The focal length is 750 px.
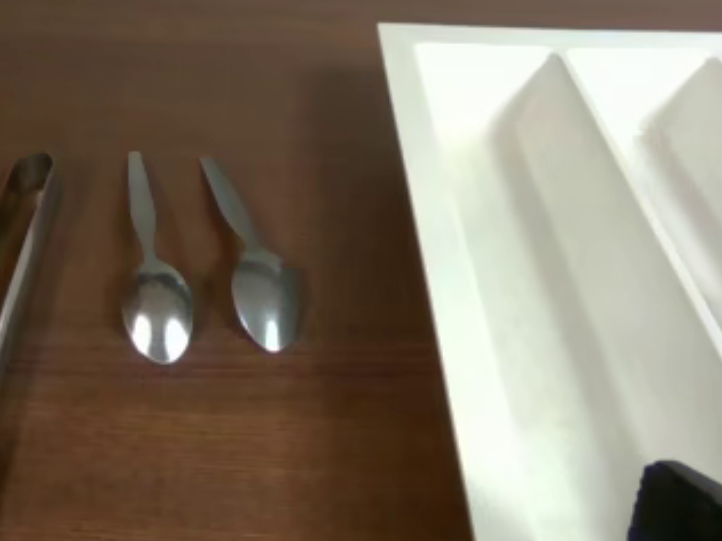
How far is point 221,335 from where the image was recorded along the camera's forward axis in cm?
29.4

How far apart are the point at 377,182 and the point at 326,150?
35 mm

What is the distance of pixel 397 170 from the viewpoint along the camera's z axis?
0.382 meters

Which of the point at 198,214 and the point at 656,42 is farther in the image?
the point at 656,42

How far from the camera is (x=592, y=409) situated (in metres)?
0.292

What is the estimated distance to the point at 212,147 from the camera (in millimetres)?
382

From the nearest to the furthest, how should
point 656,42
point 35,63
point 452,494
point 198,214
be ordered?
point 452,494 → point 198,214 → point 656,42 → point 35,63

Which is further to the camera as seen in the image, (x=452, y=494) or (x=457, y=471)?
(x=452, y=494)

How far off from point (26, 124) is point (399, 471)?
0.270 meters

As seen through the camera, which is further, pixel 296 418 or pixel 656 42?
pixel 656 42

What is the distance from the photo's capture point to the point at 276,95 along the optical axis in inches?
16.66

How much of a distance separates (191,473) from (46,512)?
4.8cm

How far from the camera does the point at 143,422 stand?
0.864ft

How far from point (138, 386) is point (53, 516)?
5.6 centimetres

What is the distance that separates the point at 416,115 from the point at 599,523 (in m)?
0.181

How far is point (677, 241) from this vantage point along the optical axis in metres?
0.367

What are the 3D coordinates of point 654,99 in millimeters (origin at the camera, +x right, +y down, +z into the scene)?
(154, -91, 408)

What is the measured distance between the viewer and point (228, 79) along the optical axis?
0.431 metres

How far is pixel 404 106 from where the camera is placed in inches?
13.49

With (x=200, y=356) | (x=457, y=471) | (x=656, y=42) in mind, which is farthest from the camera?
(x=656, y=42)

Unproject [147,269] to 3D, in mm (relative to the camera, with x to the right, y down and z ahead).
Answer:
(-86, 0, 293)

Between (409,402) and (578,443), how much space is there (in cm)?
6.2

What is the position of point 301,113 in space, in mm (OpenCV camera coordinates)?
(-34, -88, 412)
